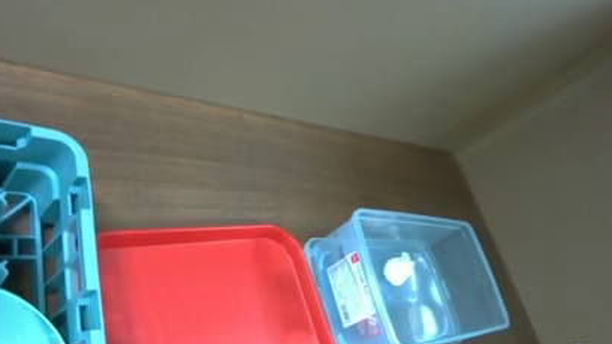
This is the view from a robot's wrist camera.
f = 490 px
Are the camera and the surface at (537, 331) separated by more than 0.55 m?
yes

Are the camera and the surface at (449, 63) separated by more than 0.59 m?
yes

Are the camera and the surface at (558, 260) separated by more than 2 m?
no

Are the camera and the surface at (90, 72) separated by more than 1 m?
no

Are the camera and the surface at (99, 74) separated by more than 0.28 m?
yes

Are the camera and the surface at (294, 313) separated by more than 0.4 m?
yes

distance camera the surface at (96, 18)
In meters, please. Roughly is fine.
0.50

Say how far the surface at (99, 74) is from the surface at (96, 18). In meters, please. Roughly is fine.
0.08

